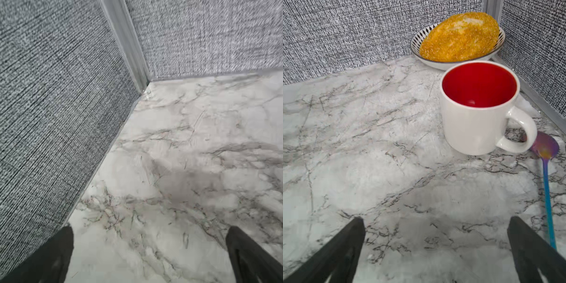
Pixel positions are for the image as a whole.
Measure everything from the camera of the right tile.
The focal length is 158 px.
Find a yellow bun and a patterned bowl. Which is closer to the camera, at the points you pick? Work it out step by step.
Yellow bun: pixel (459, 37), depth ≈ 29.5 cm
Patterned bowl: pixel (415, 40), depth ≈ 38.6 cm
Compare the depths: 29.5 < 38.6
Answer: yellow bun
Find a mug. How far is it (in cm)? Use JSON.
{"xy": [475, 109], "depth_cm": 15.1}
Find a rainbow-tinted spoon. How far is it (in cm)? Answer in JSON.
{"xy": [545, 156], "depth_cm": 18.2}
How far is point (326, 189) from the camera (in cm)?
20.9
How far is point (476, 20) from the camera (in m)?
0.30
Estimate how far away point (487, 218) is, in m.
0.17
